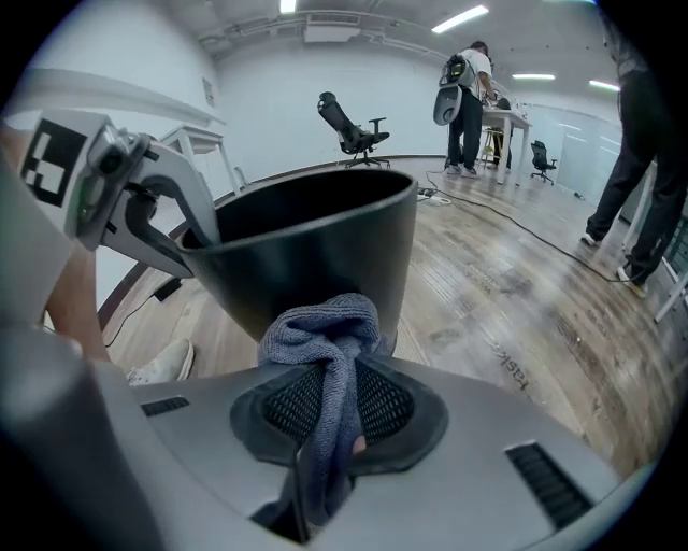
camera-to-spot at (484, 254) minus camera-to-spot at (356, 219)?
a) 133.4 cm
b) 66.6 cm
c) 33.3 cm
c
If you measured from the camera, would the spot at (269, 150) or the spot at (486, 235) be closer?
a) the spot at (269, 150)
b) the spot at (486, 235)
b
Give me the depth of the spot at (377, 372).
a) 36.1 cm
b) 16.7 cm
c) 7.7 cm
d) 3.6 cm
c
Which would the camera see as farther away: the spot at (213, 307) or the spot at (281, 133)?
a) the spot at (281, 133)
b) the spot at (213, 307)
a
